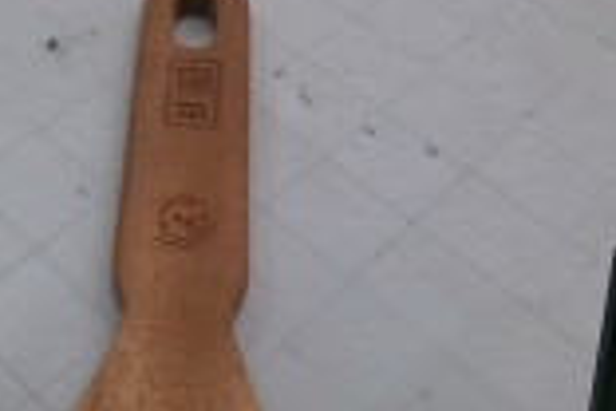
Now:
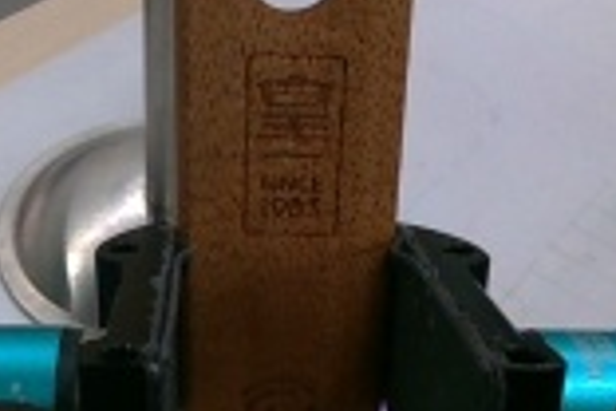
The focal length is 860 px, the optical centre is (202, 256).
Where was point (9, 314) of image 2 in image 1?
out of view
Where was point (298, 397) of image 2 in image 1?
moved
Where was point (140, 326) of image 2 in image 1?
on the gripper
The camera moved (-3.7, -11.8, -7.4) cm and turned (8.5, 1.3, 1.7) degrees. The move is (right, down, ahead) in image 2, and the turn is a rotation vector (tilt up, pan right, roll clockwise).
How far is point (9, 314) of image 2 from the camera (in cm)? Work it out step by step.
Same point in image 1: out of view, so can't triangulate
Depth by eye ~ 34.5 cm
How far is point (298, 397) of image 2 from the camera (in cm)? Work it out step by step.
Same point in image 1: it moved, so can't triangulate
Depth by eye ~ 9.4 cm
